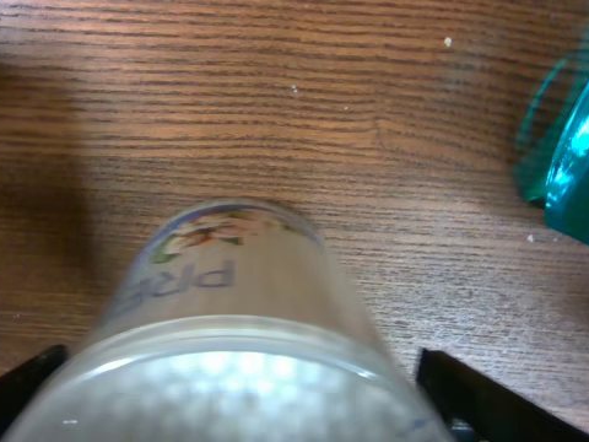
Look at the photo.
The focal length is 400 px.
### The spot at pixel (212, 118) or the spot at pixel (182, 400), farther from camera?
the spot at pixel (212, 118)

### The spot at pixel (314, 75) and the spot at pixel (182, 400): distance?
9.8 centimetres

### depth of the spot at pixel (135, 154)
12.2 centimetres

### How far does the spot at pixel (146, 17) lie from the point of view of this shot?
11.0 centimetres

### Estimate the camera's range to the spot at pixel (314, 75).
12.1 centimetres

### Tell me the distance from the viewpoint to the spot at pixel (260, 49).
11.7 centimetres

